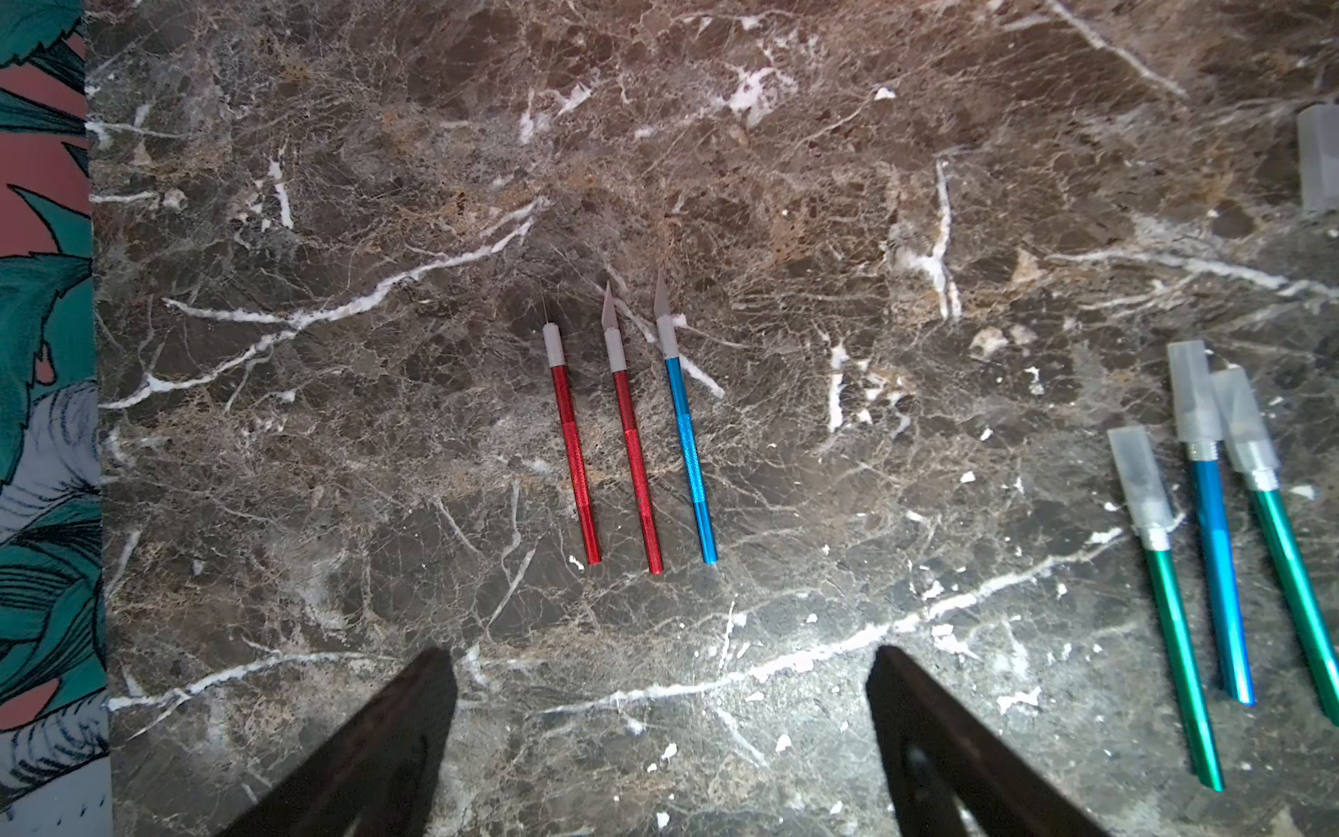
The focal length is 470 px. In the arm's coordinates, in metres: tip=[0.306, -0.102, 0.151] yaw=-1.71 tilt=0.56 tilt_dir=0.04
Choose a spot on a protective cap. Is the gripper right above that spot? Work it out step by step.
Protective cap: pixel (1132, 448)
Where the gripper would land: (689, 538)
Error right in the picture ≈ 0.192 m
Error up in the picture ≈ 0.040 m
Picture right, in the arm's axes = (cos(yaw), sin(yaw)) = (cos(-1.71), sin(-1.71)) = (-0.139, -0.990)
Picture up, in the arm's axes = (-sin(yaw), cos(yaw)) = (0.990, -0.139)
Move = error right × picture right + error up × picture up = 0.192 × (-0.139, -0.990) + 0.040 × (0.990, -0.139) = (0.013, -0.196) m
Target = tip + move = (0.306, -0.102) + (0.013, -0.196) = (0.319, -0.298) m
Distance to move = √(0.013² + (-0.196)²) = 0.196 m
Lined up (within 0.02 m)? 0.196 ≥ 0.02, so no
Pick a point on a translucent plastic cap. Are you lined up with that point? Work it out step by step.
Translucent plastic cap: pixel (1192, 390)
Where the gripper would land: (689, 538)
Error right in the picture ≈ 0.215 m
Error up in the picture ≈ 0.062 m
Picture right, in the arm's axes = (cos(yaw), sin(yaw)) = (cos(-1.71), sin(-1.71)) = (-0.139, -0.990)
Picture up, in the arm's axes = (-sin(yaw), cos(yaw)) = (0.990, -0.139)
Move = error right × picture right + error up × picture up = 0.215 × (-0.139, -0.990) + 0.062 × (0.990, -0.139) = (0.031, -0.221) m
Target = tip + move = (0.306, -0.102) + (0.031, -0.221) = (0.337, -0.323) m
Distance to move = √(0.031² + (-0.221)²) = 0.223 m
Lined up (within 0.02 m)? 0.223 ≥ 0.02, so no
